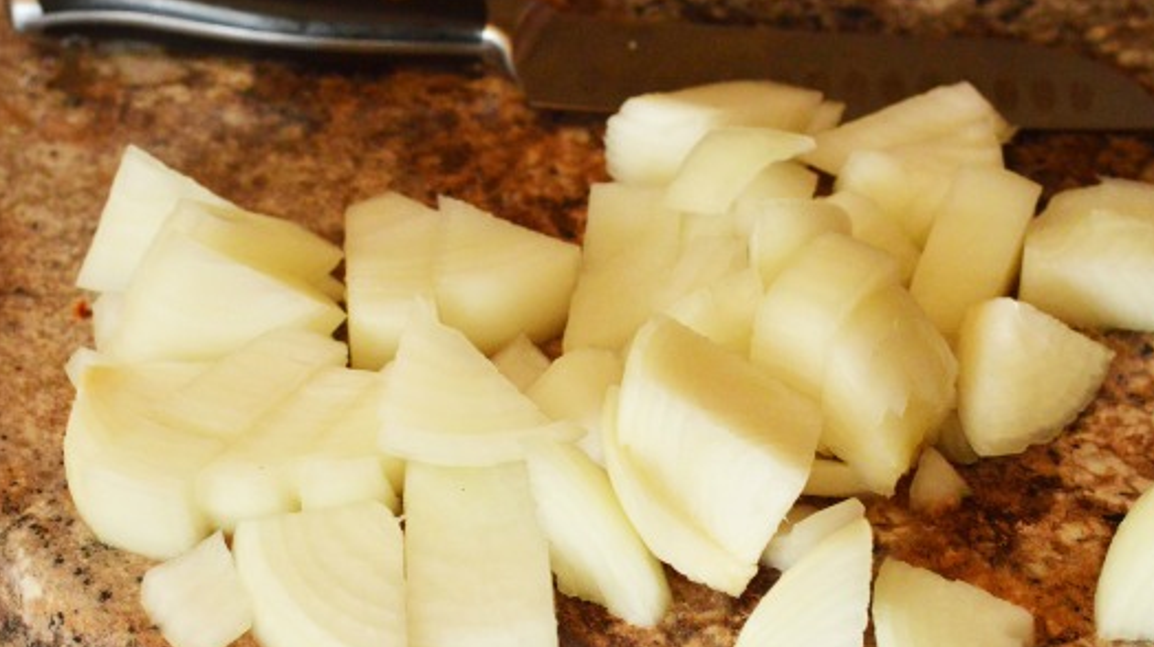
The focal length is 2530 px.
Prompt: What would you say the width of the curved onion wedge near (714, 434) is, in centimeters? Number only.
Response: 3.6

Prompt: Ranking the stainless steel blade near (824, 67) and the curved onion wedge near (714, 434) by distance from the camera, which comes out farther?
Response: stainless steel blade

